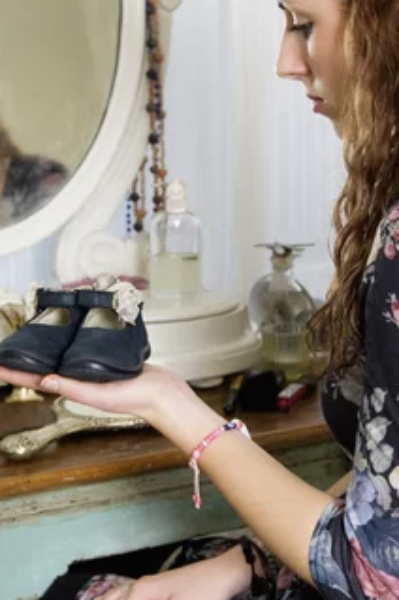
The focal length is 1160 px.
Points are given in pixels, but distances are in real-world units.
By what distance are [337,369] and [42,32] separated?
2.47 feet

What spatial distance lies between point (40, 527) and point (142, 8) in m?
0.82

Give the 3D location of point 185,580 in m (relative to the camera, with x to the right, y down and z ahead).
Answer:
(-0.01, 0.28, 1.17)

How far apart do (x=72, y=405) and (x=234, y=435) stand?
379mm

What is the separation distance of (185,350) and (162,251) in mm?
192

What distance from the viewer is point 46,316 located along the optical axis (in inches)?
50.5

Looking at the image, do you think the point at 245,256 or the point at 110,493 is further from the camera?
the point at 245,256

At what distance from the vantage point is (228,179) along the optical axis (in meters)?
2.00

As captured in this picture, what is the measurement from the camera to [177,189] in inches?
64.1

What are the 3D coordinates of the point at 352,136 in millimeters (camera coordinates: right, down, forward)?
(144, -154, 1090)

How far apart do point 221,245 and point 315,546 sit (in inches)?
41.7

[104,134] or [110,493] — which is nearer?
[110,493]

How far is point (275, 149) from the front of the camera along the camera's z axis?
204 cm

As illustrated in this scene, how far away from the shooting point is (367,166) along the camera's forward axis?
1.10m

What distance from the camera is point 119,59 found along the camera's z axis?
1.72 meters

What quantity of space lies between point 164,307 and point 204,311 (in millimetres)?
55

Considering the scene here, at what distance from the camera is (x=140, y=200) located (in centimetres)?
177

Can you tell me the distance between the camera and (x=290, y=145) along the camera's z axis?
206 centimetres

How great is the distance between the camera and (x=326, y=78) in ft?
3.73

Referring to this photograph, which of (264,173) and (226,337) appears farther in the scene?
(264,173)

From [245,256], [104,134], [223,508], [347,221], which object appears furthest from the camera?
[245,256]

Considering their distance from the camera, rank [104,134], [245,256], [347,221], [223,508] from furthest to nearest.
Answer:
[245,256] > [104,134] > [223,508] > [347,221]

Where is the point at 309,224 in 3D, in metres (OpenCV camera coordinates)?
(0.20, -0.14, 2.10)
